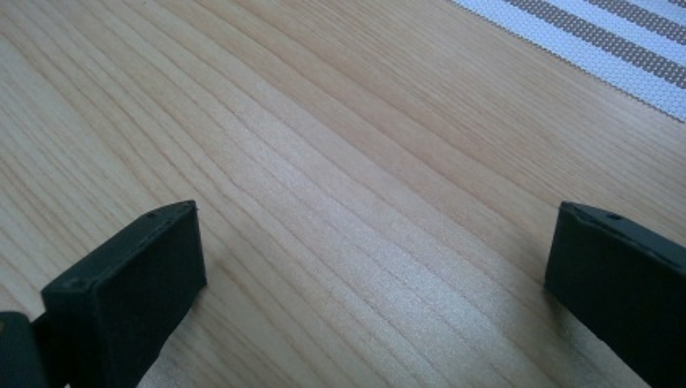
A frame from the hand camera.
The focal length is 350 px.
lens-to-spot at pixel x=237, y=55 distance - 13.4 centimeters
the placemat @ x=615, y=39 depth estimate - 13.7 centimeters
depth to the spot at pixel x=516, y=358 - 8.8 centimeters
